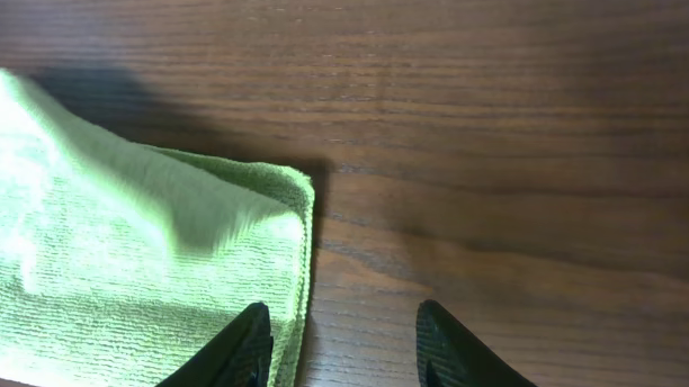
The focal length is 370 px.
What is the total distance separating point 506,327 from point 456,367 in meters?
0.10

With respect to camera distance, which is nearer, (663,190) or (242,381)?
(242,381)

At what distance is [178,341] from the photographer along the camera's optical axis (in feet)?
0.55

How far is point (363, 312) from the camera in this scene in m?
0.16

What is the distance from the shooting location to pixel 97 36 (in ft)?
0.74

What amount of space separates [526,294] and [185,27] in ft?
0.75

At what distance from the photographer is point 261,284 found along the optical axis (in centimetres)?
16.7

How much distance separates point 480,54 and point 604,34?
0.178 ft

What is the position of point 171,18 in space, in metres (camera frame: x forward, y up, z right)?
(0.217, 0.106, -0.104)

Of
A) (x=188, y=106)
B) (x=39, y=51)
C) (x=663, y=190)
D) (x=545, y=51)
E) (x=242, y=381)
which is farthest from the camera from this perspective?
(x=39, y=51)

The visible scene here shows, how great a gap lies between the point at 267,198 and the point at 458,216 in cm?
8.8

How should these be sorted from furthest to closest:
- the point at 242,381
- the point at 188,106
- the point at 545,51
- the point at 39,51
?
1. the point at 39,51
2. the point at 188,106
3. the point at 545,51
4. the point at 242,381

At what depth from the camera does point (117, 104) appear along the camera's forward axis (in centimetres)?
21.2

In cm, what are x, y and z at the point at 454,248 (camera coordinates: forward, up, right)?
(16.1, -2.4, 4.8)

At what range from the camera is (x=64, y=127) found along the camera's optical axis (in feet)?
0.62

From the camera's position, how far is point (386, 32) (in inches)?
7.42

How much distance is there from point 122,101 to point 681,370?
29.3cm

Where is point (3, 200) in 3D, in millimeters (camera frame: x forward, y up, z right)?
(203, -4, -194)

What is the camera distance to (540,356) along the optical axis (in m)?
0.15

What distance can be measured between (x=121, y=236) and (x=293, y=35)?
5.47 inches

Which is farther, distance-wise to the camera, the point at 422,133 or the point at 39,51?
the point at 39,51

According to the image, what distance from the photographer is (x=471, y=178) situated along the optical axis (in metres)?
0.17

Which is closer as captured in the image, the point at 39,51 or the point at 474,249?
the point at 474,249
